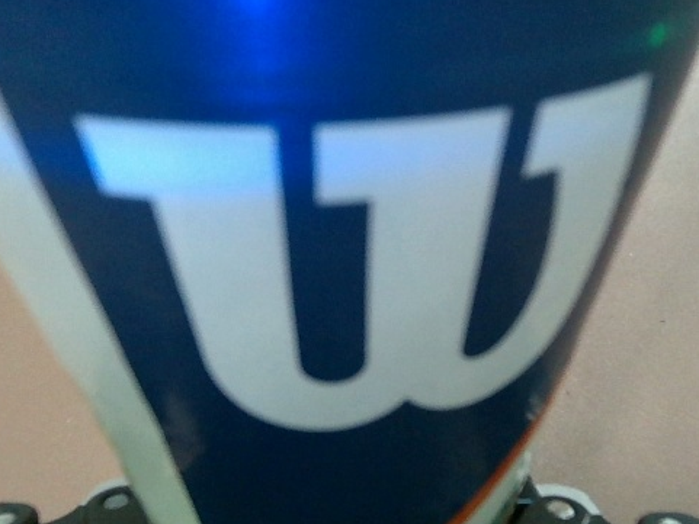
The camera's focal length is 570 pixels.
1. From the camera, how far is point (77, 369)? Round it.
0.07 meters
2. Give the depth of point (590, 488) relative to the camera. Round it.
0.20 meters
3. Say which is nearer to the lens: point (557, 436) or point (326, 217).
point (326, 217)
